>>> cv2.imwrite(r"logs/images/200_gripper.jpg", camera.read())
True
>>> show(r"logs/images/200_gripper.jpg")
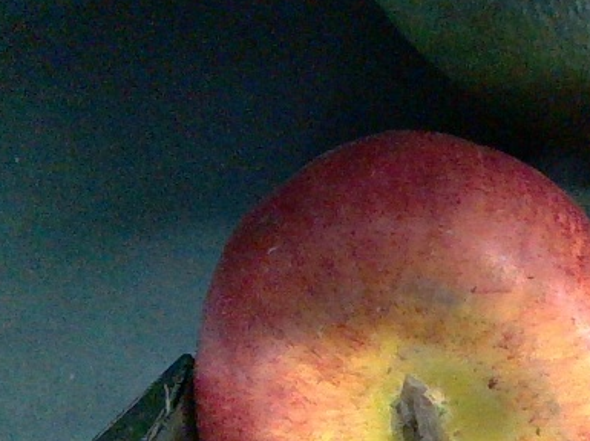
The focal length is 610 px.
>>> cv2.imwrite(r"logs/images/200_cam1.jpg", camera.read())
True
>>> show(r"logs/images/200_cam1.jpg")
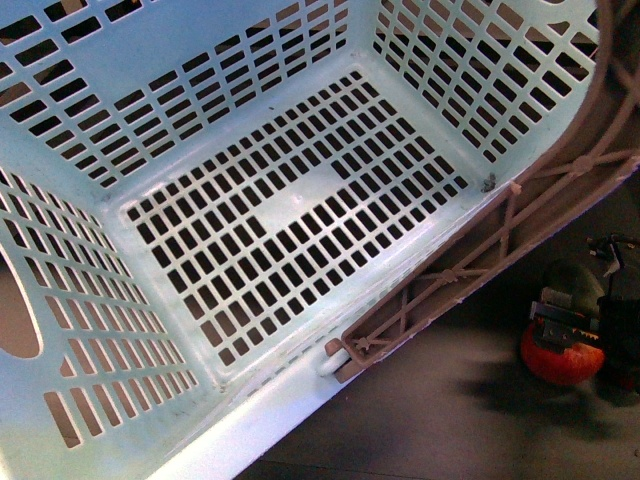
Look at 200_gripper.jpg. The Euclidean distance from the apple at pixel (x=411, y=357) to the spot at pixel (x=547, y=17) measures two inches.
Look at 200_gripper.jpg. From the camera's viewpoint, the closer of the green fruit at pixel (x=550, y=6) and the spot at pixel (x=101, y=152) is the green fruit at pixel (x=550, y=6).
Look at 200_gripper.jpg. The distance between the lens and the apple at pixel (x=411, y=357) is three inches.
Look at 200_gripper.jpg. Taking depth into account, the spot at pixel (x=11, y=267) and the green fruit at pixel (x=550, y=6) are five inches apart.
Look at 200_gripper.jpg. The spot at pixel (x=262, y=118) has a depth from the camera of five inches.
